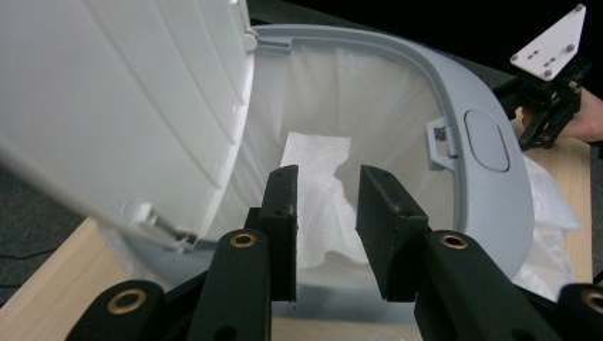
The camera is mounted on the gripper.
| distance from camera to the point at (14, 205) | 1138 millimetres |
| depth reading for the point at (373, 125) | 244 millimetres |
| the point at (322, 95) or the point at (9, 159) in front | The point at (9, 159) |
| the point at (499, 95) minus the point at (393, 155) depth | 179 millimetres |
